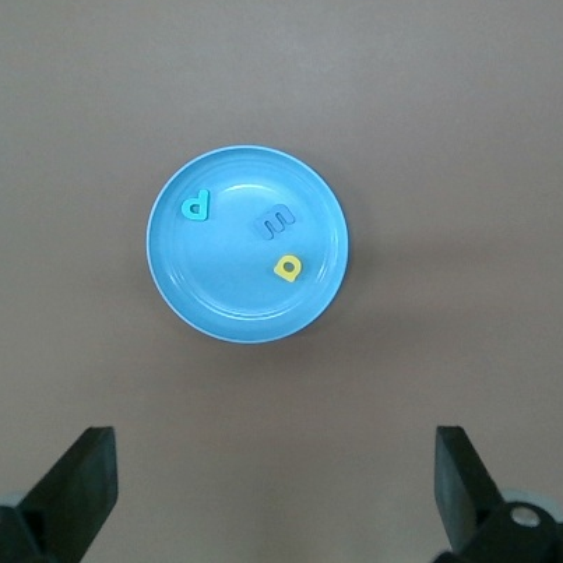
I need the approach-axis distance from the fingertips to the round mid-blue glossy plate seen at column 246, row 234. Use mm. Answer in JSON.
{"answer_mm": 389}
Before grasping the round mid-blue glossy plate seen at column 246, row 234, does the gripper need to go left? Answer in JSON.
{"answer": true}
